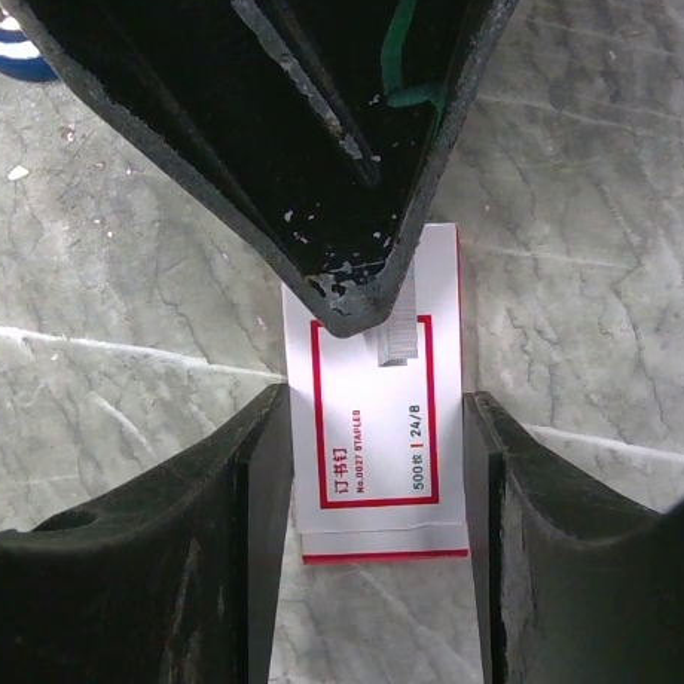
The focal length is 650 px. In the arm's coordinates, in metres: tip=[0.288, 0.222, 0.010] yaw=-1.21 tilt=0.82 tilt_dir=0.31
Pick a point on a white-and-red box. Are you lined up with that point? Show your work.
White-and-red box: pixel (375, 415)
Spot straight below the gripper: (382, 404)
Gap right in the image ≈ -0.002 m
Gap up in the image ≈ -0.002 m
Image right, in the arm's axes = (cos(yaw), sin(yaw)) = (cos(-1.21), sin(-1.21)) = (0.353, -0.936)
Image up, in the arm's axes = (-sin(yaw), cos(yaw)) = (0.936, 0.353)
Move = gap right · image right + gap up · image up = -0.002 · (0.353, -0.936) + (-0.002) · (0.936, 0.353) = (-0.003, 0.001) m
Target = tip + move = (0.288, 0.222) + (-0.003, 0.001) = (0.285, 0.223) m
Length of the move = √((-0.003)² + 0.001²) = 0.003 m
Lined up (within 0.02 m)? 0.003 < 0.02, so yes
